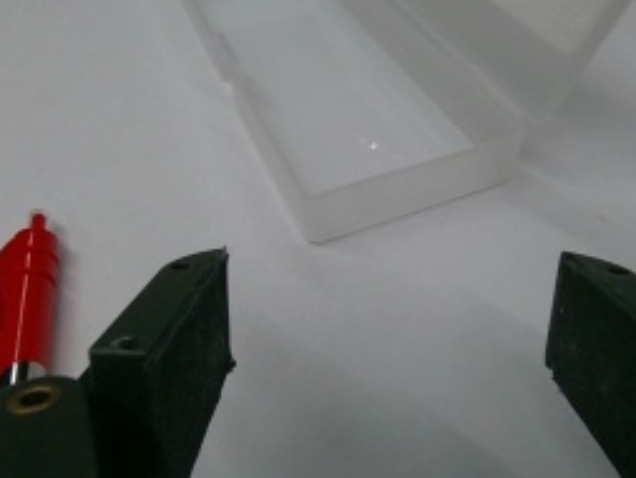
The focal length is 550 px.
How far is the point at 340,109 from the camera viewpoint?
0.654 ft

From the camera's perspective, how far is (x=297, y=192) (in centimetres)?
15.6

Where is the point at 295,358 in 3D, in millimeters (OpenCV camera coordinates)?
(-5, 29, 131)

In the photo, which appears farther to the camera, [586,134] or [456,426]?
[586,134]

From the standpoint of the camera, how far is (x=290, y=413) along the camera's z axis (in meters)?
0.122

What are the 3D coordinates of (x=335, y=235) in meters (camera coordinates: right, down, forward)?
(0.005, -0.001, 0.157)

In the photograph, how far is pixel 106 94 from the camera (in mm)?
211

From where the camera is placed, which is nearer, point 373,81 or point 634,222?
point 634,222

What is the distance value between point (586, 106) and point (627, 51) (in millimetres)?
47

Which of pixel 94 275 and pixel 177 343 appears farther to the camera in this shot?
pixel 94 275

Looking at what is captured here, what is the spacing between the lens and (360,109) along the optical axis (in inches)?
7.82

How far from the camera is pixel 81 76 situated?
0.220 meters

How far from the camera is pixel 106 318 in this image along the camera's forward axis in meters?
0.143

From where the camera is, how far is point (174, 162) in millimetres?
183

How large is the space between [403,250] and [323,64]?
10.3cm

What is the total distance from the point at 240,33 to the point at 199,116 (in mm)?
60
